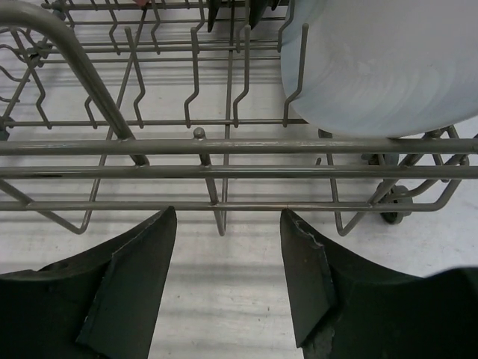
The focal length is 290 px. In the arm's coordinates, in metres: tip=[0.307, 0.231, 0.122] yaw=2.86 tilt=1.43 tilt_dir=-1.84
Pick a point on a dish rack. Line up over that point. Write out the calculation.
Dish rack: at (22, 19)
Where the gripper would land: (238, 271)
Gap right in the image ≈ -0.045 m
Gap up in the image ≈ 0.012 m
Image right, in the arm's axes = (cos(yaw), sin(yaw)) = (cos(2.86), sin(2.86)) = (-0.961, 0.278)
Image up, in the arm's axes = (-sin(yaw), cos(yaw)) = (-0.278, -0.961)
Move = gap right * image right + gap up * image up = -0.045 * (-0.961, 0.278) + 0.012 * (-0.278, -0.961) = (0.040, -0.024) m
Target = tip + move = (0.307, 0.231) + (0.040, -0.024) = (0.347, 0.207) m
Distance to move = sqrt(0.040^2 + (-0.024)^2) = 0.047 m
Already lined up (within 0.02 m)? 0.047 >= 0.02, so no
